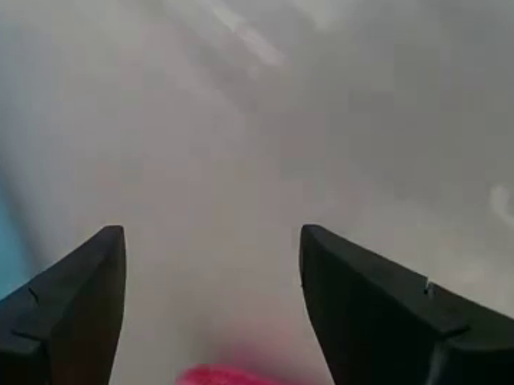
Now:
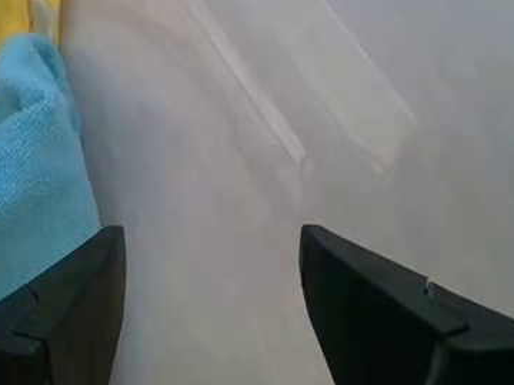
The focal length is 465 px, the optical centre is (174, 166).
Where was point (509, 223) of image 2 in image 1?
[416, 17]
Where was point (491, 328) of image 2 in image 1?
on the gripper
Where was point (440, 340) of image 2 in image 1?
on the gripper
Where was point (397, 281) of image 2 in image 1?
on the gripper
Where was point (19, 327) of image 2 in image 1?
on the gripper
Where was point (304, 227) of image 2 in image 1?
on the gripper
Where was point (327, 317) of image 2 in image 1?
on the gripper
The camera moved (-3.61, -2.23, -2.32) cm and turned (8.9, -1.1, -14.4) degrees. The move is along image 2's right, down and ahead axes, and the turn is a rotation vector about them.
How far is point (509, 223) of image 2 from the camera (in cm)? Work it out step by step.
Match in image 1: (416, 17)
Lens distortion: small
Corrected for the turn = (416, 17) rotated by (-8.9, 1.1, 14.4) degrees = (441, 155)
Shift in x = 441 − 509 = -68 px
Pixels from centre = 441 − 174 = 267 px
Depth = (focal length × move right − pixels from centre × move ahead) / shift = (465 × (-3.61) − 267 × (-2.32)) / (-68) = (-1678.65 − (-619.44)) / (-68) = -1059.21 / (-68) = 15.6 cm
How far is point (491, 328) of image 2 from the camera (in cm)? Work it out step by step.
Match in image 1: it moves with the camera, so can't triangulate
Estimated depth ≈ 6.0 cm
